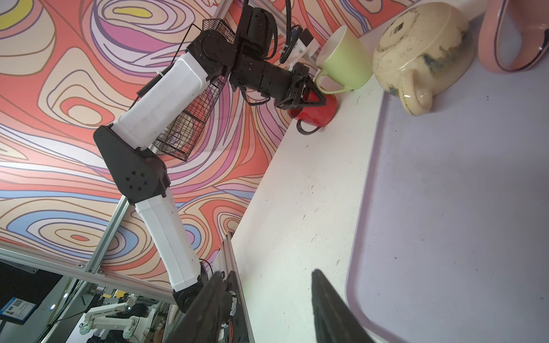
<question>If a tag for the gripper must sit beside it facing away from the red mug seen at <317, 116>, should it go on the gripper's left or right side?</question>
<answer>left</answer>
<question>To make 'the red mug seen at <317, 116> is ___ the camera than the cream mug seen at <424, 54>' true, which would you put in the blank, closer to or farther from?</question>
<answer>farther from</answer>
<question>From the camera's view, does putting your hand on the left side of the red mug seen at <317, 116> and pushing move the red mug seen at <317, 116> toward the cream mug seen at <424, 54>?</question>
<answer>yes</answer>
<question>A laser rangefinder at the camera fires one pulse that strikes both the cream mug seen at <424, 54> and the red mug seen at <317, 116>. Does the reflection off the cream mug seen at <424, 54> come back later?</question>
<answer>no</answer>
